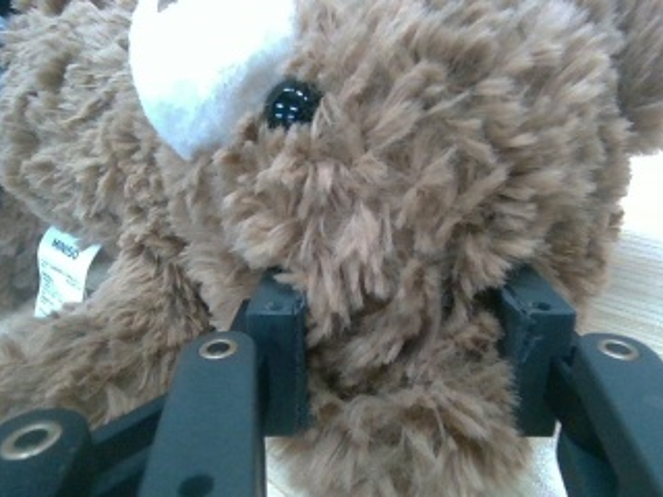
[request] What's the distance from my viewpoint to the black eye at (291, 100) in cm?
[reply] 7.8 centimeters
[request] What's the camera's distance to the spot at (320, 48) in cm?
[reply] 7.6 centimeters
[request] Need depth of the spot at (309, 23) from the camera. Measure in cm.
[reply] 7.7 centimeters
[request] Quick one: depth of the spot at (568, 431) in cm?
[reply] 6.7 centimeters
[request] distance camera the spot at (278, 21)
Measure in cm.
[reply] 7.7 centimeters
